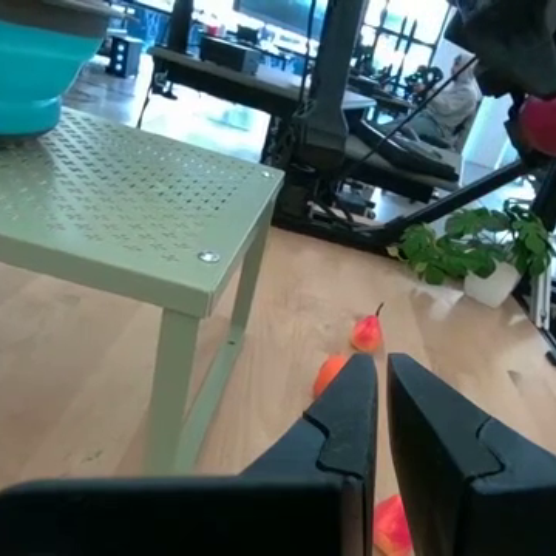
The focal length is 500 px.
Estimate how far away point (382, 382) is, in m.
0.441
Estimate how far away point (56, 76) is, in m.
0.260
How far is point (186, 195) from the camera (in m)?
0.277
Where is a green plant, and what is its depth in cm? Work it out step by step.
Location: (490, 238)
Opposite edges: (388, 251), (548, 238)
Size in pixels = √((548 - 388)² + (251 - 238)²) = 161 px
Real size ≈ 22.0 cm
Depth = focal length · real size / size in pixels = 500 · 22.0 / 161 = 68.3 cm
